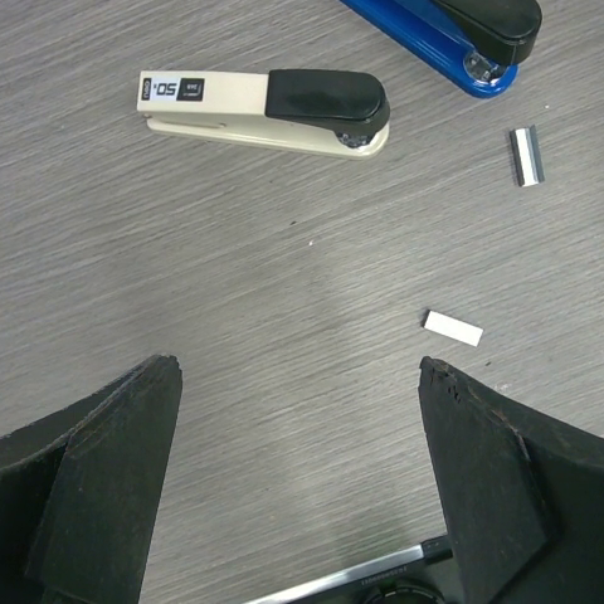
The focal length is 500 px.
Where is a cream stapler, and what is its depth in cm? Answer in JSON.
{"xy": [320, 112], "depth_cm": 25.9}
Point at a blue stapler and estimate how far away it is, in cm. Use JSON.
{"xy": [473, 40], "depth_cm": 26.6}
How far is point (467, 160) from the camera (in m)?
0.314
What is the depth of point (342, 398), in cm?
32.9
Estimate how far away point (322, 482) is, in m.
0.334
